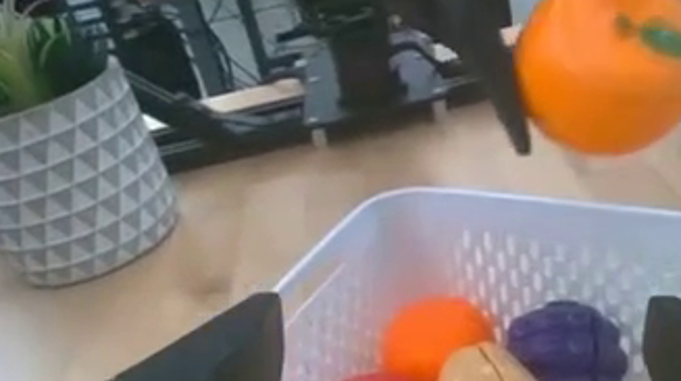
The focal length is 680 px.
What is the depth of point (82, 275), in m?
0.47
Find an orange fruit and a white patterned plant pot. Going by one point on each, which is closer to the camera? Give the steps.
Orange fruit: pixel (609, 48), depth ≈ 17.8 cm
White patterned plant pot: pixel (53, 169), depth ≈ 43.4 cm
Comparison: 17.8 < 43.4
Closer: orange fruit
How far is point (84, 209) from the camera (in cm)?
45.3
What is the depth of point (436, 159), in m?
0.53
